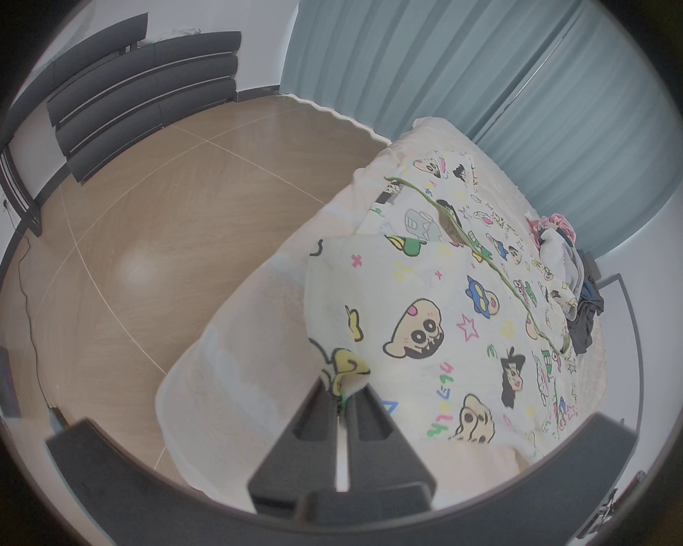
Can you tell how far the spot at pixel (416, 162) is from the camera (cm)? about 23.0 cm
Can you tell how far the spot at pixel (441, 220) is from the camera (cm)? about 18.5 cm
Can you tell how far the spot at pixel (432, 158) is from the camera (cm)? about 24.7 cm
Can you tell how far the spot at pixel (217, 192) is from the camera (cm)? about 60.4 cm
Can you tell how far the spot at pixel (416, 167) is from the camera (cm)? about 22.3 cm
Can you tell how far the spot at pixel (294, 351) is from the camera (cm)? about 9.7 cm
